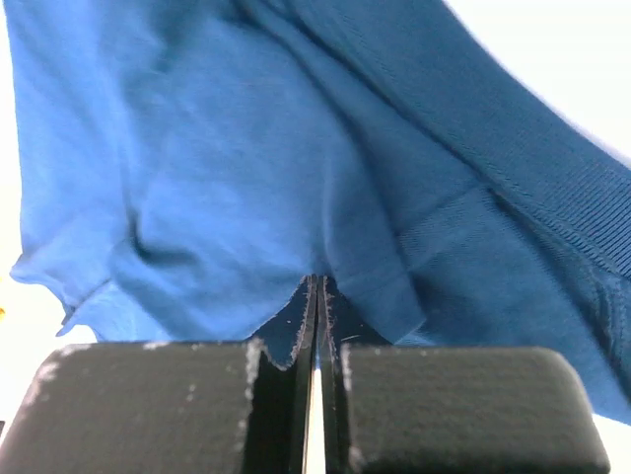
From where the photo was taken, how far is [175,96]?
5.57 inches

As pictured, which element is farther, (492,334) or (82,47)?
(82,47)

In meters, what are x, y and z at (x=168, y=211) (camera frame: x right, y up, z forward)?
(-0.071, 0.013, 0.181)

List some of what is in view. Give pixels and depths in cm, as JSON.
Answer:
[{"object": "bunched navy cloth", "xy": [246, 149], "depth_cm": 13.4}]

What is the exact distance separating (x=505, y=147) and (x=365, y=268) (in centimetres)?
5.5

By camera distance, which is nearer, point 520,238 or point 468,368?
point 468,368

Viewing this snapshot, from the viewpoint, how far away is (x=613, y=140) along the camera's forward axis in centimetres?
8.6

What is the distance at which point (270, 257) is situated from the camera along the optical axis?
157 mm

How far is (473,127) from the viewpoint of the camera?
0.313 ft

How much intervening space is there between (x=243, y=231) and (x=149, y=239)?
73 mm

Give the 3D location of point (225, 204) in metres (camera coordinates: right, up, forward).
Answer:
(-0.038, 0.014, 0.155)

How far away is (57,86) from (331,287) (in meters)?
0.172

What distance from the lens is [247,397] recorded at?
3.2 cm

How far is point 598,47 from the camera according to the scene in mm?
78

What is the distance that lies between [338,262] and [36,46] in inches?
6.74

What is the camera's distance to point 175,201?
0.570 ft

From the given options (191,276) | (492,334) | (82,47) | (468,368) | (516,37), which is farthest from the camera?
(191,276)

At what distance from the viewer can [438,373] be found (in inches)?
1.29
